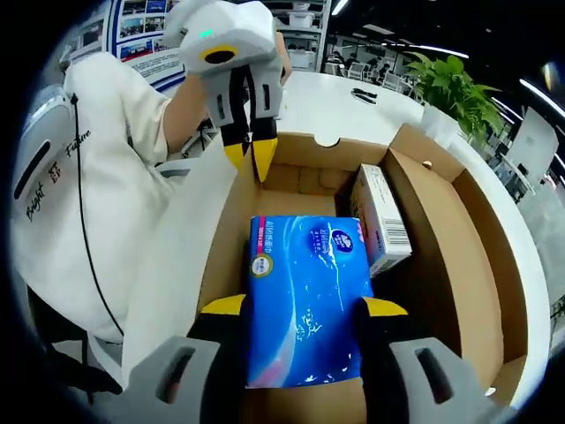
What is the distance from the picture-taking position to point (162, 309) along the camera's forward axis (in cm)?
14.4

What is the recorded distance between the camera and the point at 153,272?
16.8 centimetres

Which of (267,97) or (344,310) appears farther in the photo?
(267,97)

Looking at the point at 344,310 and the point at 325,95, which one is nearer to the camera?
the point at 344,310

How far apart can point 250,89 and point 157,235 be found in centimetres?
21.5

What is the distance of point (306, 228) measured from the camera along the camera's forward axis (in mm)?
143

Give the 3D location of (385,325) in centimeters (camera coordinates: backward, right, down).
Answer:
(-7.1, 4.3, 5.3)

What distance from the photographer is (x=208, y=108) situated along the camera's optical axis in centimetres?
15.1

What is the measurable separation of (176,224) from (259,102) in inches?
7.40

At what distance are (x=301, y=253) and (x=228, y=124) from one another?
139 mm

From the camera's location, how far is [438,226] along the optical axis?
12.2cm

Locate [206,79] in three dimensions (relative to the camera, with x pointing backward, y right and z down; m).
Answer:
(-0.131, -0.090, -0.134)

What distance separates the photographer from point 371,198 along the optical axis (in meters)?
0.176

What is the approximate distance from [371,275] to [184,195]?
0.277m

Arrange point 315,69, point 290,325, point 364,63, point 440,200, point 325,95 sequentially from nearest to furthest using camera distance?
point 290,325 < point 440,200 < point 325,95 < point 315,69 < point 364,63

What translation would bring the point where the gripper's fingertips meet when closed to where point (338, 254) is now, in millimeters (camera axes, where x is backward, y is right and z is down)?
(-4, 19, -27)

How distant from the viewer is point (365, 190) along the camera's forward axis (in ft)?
0.625

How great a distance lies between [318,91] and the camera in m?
0.671

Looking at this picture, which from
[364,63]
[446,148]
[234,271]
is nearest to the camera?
[234,271]

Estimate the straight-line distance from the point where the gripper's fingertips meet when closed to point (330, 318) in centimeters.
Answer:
3.0

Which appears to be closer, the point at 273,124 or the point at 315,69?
the point at 273,124

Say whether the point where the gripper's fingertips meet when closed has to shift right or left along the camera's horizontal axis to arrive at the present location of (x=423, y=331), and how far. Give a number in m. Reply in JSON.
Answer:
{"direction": "right", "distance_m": 0.046}

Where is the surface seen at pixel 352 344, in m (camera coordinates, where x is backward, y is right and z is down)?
(-0.090, 0.034, 0.079)

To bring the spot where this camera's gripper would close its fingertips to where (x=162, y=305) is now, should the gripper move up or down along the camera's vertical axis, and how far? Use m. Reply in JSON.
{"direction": "down", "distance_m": 0.043}

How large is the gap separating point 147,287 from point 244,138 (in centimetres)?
20.5

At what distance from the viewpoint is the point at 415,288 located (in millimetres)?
123

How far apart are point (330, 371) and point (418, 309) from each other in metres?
0.086
